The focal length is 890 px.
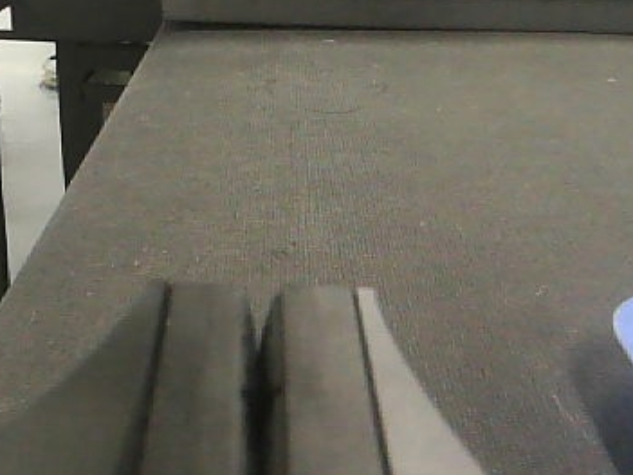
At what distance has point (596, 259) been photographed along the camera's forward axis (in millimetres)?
508

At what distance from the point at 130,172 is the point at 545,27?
57.5 cm

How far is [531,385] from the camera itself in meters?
0.390

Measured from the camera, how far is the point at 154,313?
0.105 meters

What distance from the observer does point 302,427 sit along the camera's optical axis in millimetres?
87

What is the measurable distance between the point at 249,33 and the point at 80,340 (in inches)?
25.05

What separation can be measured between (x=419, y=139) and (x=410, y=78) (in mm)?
170

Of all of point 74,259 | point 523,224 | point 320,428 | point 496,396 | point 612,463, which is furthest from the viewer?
point 523,224

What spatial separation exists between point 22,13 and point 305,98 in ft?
1.527

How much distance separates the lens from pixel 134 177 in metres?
0.593

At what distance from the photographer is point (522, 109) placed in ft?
2.478

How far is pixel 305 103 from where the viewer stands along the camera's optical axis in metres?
0.756

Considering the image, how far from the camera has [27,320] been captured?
420mm

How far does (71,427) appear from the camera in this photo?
8.2 centimetres

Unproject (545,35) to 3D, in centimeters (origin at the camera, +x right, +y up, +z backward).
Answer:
(25.0, 22.2, -98.5)

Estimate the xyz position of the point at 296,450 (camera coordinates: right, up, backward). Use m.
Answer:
(-0.002, -0.019, -0.084)

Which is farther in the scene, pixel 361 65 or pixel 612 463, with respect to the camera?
pixel 361 65

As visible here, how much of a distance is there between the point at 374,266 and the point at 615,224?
159 millimetres

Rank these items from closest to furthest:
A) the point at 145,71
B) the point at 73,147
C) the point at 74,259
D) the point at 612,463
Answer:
the point at 612,463, the point at 74,259, the point at 145,71, the point at 73,147

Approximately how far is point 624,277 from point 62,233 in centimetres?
31.0

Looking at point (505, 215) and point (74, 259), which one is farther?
point (505, 215)

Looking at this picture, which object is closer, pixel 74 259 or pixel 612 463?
pixel 612 463

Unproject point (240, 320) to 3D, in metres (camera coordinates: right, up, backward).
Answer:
(-0.009, -0.010, -0.104)
